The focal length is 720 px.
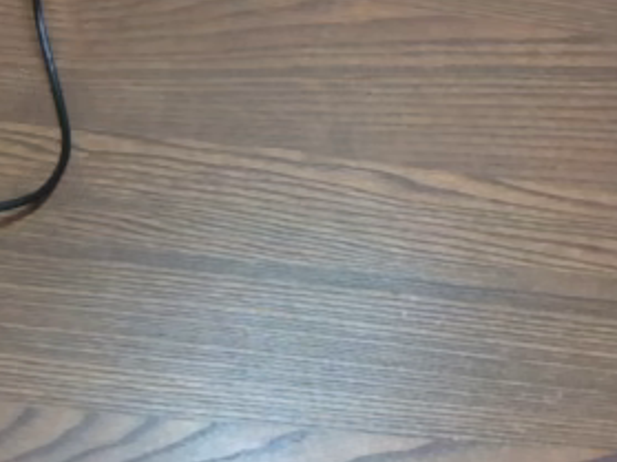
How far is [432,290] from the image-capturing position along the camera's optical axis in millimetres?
423

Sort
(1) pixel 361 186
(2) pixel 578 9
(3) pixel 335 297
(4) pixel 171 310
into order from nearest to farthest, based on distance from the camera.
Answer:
1. (4) pixel 171 310
2. (3) pixel 335 297
3. (1) pixel 361 186
4. (2) pixel 578 9

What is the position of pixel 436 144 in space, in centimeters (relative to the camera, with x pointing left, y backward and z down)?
(-7.8, -46.2, -5.3)

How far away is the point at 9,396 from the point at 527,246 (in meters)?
0.31

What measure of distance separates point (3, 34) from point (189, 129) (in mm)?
127

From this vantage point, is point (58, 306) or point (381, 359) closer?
point (58, 306)

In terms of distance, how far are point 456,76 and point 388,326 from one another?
0.591ft

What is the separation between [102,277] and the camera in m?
0.38

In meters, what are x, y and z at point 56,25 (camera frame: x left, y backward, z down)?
(0.155, -0.435, -0.126)

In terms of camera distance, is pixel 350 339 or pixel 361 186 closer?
pixel 350 339

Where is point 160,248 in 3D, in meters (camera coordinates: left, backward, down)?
(0.083, -0.394, 0.010)

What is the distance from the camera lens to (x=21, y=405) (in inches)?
13.54

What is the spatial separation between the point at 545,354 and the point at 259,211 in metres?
0.18

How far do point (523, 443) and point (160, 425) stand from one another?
198 mm

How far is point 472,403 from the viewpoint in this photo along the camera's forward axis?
401 millimetres

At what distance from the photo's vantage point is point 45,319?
14.33 inches

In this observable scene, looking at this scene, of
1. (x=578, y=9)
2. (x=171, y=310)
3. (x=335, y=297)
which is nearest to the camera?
(x=171, y=310)

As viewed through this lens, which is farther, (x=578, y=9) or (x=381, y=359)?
(x=578, y=9)

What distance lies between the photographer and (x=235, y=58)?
1.491ft

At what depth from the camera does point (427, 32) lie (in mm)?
496

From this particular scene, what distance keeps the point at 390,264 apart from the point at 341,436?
4.11 inches

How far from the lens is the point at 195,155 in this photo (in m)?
0.42

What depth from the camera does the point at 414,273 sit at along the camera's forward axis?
424 mm
